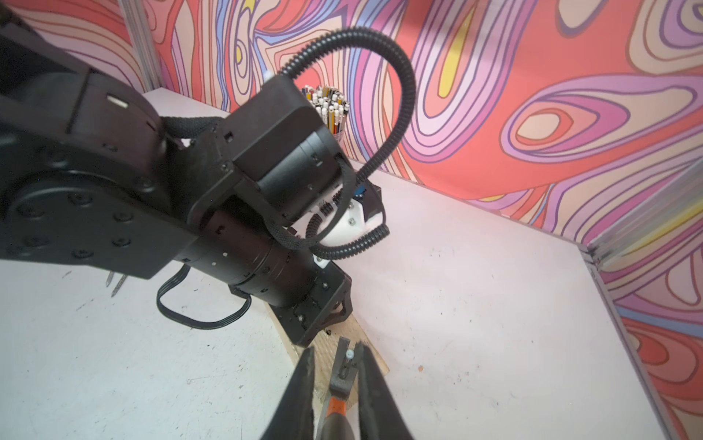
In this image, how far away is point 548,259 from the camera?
0.495 metres

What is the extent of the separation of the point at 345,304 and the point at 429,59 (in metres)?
0.470

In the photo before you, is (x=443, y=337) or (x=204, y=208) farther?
(x=443, y=337)

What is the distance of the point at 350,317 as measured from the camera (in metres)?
0.301

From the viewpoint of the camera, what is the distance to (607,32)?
384 mm

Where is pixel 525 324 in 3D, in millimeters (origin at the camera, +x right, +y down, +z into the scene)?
(291, 153, 385)

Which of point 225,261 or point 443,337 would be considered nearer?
point 225,261

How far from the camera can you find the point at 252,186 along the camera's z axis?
0.457 feet

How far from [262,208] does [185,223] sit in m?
0.040

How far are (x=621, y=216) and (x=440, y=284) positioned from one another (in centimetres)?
45.7

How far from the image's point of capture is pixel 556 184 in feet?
1.729

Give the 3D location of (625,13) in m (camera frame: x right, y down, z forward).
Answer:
(0.429, -0.287, 0.368)

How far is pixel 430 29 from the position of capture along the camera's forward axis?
1.487ft

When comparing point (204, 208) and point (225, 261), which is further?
point (225, 261)

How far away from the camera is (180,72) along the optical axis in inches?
26.36

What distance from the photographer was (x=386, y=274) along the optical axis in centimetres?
40.2

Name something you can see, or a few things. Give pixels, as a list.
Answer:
- wooden block (376, 354)

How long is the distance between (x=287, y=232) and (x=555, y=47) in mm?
540
